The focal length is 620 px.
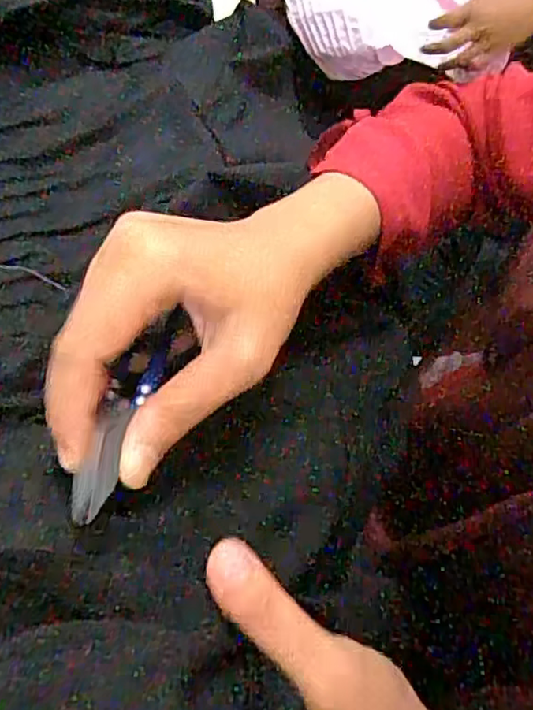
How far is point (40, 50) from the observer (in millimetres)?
414

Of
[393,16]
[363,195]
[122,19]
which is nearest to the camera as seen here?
[363,195]

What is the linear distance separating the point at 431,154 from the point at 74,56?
0.897 ft

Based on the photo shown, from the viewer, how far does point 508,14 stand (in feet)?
2.15

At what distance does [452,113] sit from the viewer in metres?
0.34

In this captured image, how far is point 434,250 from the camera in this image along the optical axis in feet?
1.05

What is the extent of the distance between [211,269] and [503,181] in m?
0.17

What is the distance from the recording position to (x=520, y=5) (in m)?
0.65

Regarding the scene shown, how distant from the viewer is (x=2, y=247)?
0.34 meters

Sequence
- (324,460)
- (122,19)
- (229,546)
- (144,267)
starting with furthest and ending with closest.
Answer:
(122,19)
(324,460)
(229,546)
(144,267)

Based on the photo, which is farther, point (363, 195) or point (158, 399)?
point (363, 195)

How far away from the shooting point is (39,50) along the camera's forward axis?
414mm

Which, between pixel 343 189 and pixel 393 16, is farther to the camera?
pixel 393 16

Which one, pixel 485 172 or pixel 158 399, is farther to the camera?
pixel 485 172

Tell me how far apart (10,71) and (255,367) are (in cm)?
31.4

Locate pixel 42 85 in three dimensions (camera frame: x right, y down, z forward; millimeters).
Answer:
(-154, -186, 410)

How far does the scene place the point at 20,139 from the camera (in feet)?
1.26

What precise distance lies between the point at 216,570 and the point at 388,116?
263mm

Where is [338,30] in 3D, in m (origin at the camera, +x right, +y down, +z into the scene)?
(0.099, -0.450, 0.796)

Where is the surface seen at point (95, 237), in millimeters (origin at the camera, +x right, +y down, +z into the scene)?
(-97, -69, 355)

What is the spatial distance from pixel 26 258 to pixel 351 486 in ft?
0.69

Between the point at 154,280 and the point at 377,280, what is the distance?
15.6 cm

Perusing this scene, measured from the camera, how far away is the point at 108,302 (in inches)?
8.06
